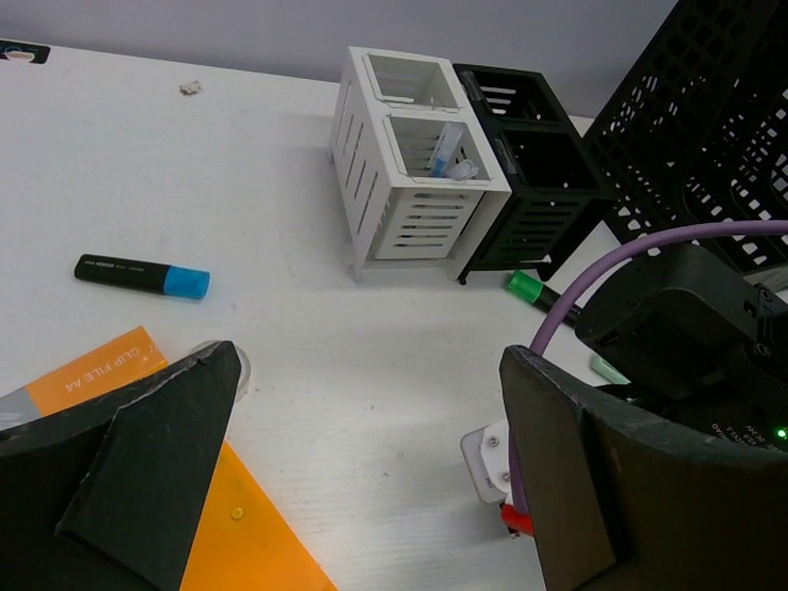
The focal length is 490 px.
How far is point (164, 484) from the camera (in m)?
0.10
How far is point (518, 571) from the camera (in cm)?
35.9
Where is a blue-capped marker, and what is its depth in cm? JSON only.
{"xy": [154, 277], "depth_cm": 40.4}
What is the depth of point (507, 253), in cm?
48.6
